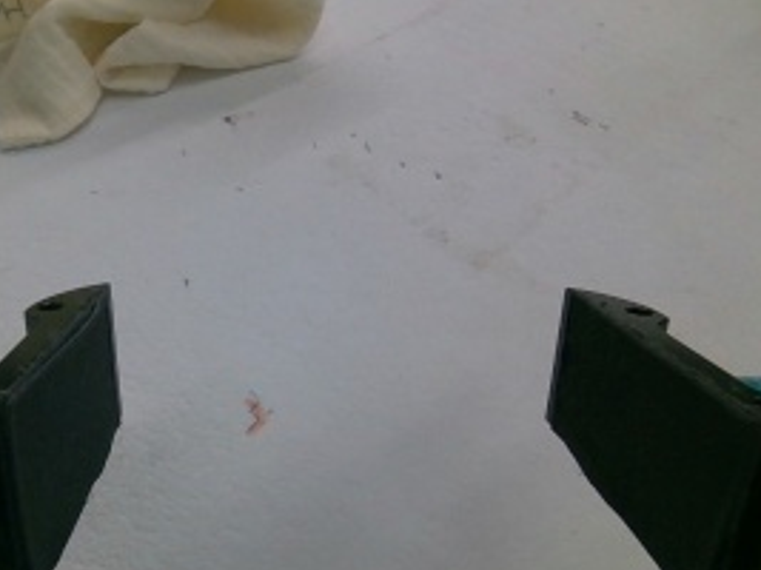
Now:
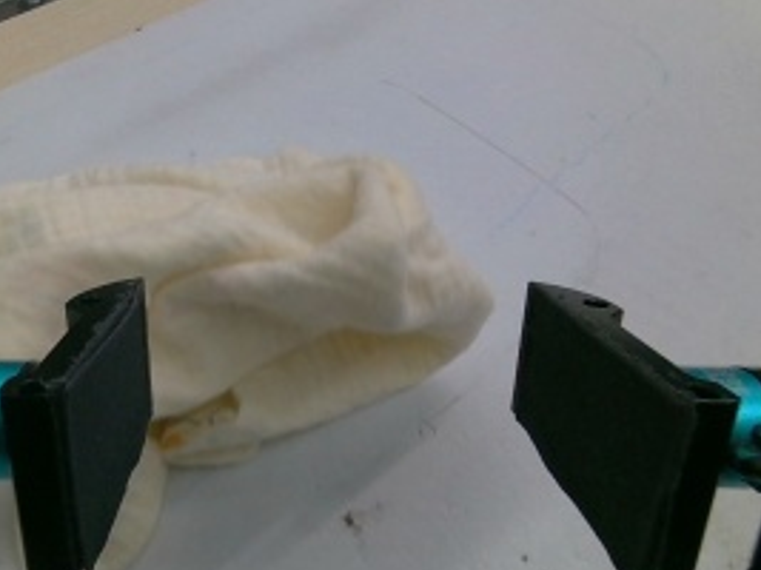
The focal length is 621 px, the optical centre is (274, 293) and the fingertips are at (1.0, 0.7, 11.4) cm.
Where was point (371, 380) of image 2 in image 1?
[252, 44]
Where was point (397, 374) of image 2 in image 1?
[270, 45]
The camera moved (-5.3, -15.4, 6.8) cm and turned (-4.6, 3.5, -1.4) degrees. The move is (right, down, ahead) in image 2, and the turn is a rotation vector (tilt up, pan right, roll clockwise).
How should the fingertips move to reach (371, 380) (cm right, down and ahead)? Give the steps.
Same point in image 1: (252, 44)
Lens distortion: small
With the camera's turn undone = (252, 44) rotated by (4.6, -3.5, 1.4) degrees = (219, -18)
Disparity in y = -18 - 380 = -398 px
Pixels from centre = -18 - 293 = -311 px
Depth = (focal length · move down - pixels from centre · move ahead) / disparity = (621 · (-15.4) - (-311) · 6.8) / (-398) = (-9563.4 - (-2114.8)) / (-398) = -7448.6 / (-398) = 18.7 cm
Right of the camera = (x - centre x) · depth / focal length = (371 - 274) · 18.7 / 621 = 2.9 cm
Down from the camera = (y - centre y) · depth / focal length = (380 - 293) · 18.7 / 621 = 2.6 cm
From the fingertips = (right, down, depth) - fingertips = (2.9, 2.6, 18.7) - (1.0, 0.7, 11.4) = (1.9, 1.9, 7.3) cm
Would the fingertips close on that exact spot? no
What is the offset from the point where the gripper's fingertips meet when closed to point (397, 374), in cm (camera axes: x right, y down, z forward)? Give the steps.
Same point in image 1: (270, 45)
Lens distortion: small
With the camera's turn undone = (270, 45) rotated by (4.6, -3.5, 1.4) degrees = (238, -16)
Disparity in y = -16 - 374 = -390 px
Pixels from centre = -16 - 293 = -309 px
Depth = (focal length · move down - pixels from centre · move ahead) / disparity = (621 · (-15.4) - (-309) · 6.8) / (-390) = (-9563.4 - (-2101.2)) / (-390) = -7462.2 / (-390) = 19.1 cm
Right of the camera = (x - centre x) · depth / focal length = (397 - 274) · 19.1 / 621 = 3.8 cm
Down from the camera = (y - centre y) · depth / focal length = (374 - 293) · 19.1 / 621 = 2.5 cm
From the fingertips = (right, down, depth) - fingertips = (3.8, 2.5, 19.1) - (1.0, 0.7, 11.4) = (2.8, 1.8, 7.7) cm
Would the fingertips close on that exact spot? no
